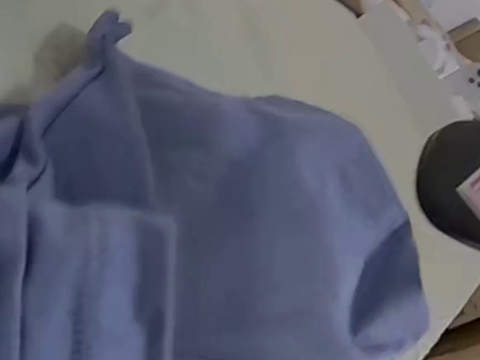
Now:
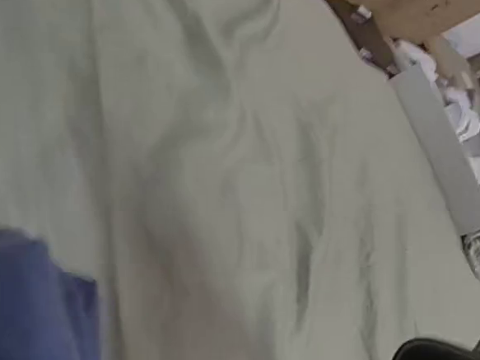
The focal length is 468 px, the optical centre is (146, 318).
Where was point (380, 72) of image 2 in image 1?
[347, 9]
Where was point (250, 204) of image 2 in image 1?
[175, 63]
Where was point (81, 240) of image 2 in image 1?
out of view
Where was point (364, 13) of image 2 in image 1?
out of view
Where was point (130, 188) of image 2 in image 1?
[6, 18]
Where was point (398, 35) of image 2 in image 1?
out of view
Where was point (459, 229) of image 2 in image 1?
hidden
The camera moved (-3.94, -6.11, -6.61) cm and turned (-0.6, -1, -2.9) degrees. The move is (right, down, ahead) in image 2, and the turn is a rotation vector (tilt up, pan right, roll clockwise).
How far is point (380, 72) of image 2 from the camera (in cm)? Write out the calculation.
Same point in image 1: (347, 9)
Lens distortion: too large to triangulate
Depth ≈ 61.2 cm
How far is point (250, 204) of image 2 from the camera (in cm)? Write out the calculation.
Same point in image 1: (175, 63)
Lens distortion: too large to triangulate
Depth ≈ 28.2 cm
